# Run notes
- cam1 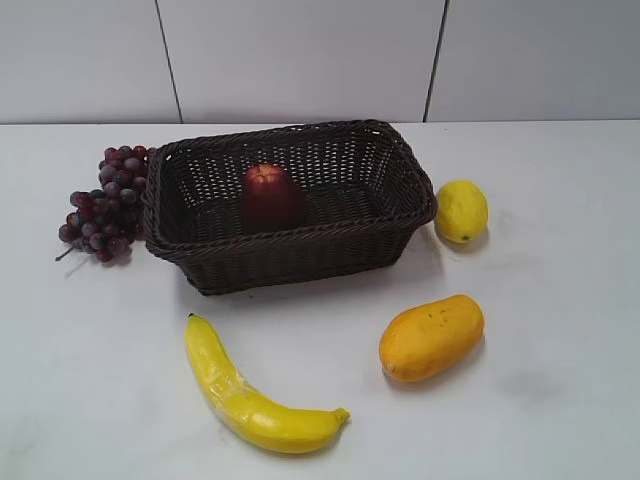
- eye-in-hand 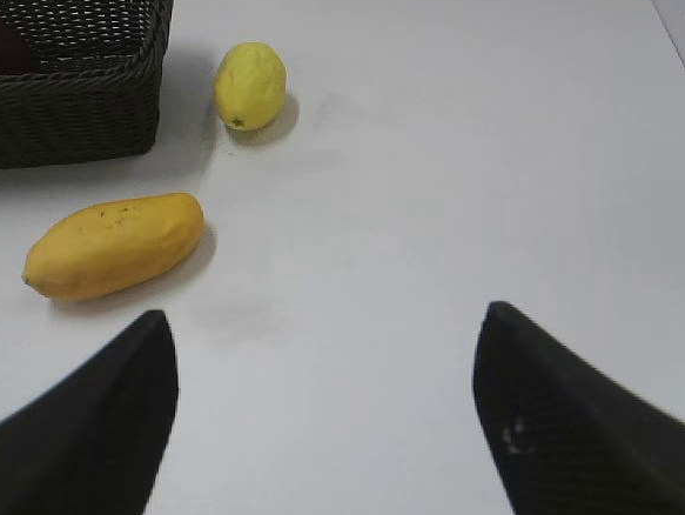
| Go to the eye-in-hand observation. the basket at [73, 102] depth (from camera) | 40.9 cm |
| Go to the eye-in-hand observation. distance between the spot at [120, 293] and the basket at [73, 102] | 14.1 cm |
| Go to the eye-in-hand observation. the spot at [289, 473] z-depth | 33.2 cm |
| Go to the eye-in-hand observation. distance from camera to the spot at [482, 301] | 38.8 cm |
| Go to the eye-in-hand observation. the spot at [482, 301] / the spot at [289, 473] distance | 16.4 cm |
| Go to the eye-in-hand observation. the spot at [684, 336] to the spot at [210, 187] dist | 34.7 cm |
